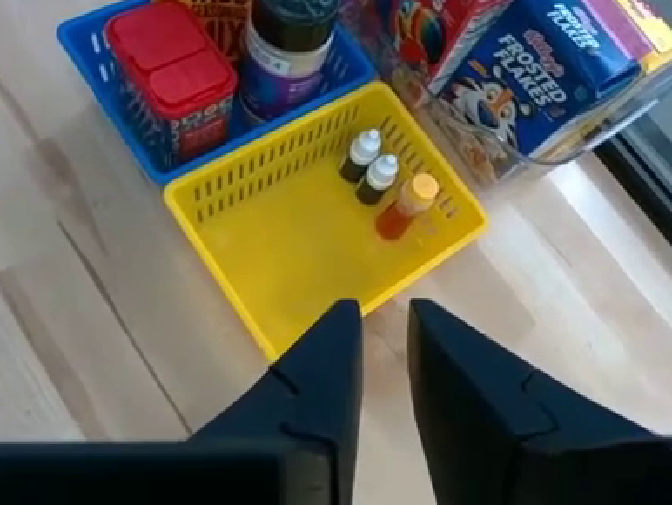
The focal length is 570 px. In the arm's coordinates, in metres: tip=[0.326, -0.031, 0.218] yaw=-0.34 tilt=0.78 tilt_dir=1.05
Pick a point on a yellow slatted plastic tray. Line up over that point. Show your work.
Yellow slatted plastic tray: pixel (277, 223)
Going straight down, the gripper lands at: (289, 423)
Offset right in the picture: about -0.013 m
Offset up in the picture: about 0.120 m
Picture right, in the arm's axes = (cos(yaw), sin(yaw)) = (cos(-0.34), sin(-0.34)) = (0.943, -0.333)
Picture up, in the arm's axes = (-sin(yaw), cos(yaw)) = (0.333, 0.943)
Move = offset right * picture right + offset up * picture up = -0.013 * (0.943, -0.333) + 0.120 * (0.333, 0.943) = (0.028, 0.117) m
Target = tip + move = (0.326, -0.031) + (0.028, 0.117) = (0.354, 0.086) m
Length of the move = sqrt(0.028^2 + 0.117^2) = 0.120 m
Lined up to begin with (within 0.02 m)? 0.120 >= 0.02, so no
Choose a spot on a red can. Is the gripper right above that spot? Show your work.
Red can: pixel (180, 75)
Going straight down, the gripper lands at: (289, 423)
Offset right in the picture: about -0.069 m
Offset up in the picture: about 0.159 m
Picture right, in the arm's axes = (cos(yaw), sin(yaw)) = (cos(-0.34), sin(-0.34)) = (0.943, -0.333)
Picture up, in the arm's axes = (-sin(yaw), cos(yaw)) = (0.333, 0.943)
Move = offset right * picture right + offset up * picture up = -0.069 * (0.943, -0.333) + 0.159 * (0.333, 0.943) = (-0.012, 0.173) m
Target = tip + move = (0.326, -0.031) + (-0.012, 0.173) = (0.314, 0.142) m
Length of the move = sqrt((-0.012)^2 + 0.173^2) = 0.173 m
Lined up (within 0.02 m)? 0.173 >= 0.02, so no
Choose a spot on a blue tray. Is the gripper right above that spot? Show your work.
Blue tray: pixel (350, 72)
Going straight down, the gripper lands at: (289, 423)
Offset right in the picture: about 0.026 m
Offset up in the picture: about 0.205 m
Picture right, in the arm's axes = (cos(yaw), sin(yaw)) = (cos(-0.34), sin(-0.34)) = (0.943, -0.333)
Picture up, in the arm's axes = (-sin(yaw), cos(yaw)) = (0.333, 0.943)
Move = offset right * picture right + offset up * picture up = 0.026 * (0.943, -0.333) + 0.205 * (0.333, 0.943) = (0.093, 0.185) m
Target = tip + move = (0.326, -0.031) + (0.093, 0.185) = (0.419, 0.154) m
Length of the move = sqrt(0.093^2 + 0.185^2) = 0.207 m
Lined up (within 0.02 m)? 0.207 >= 0.02, so no
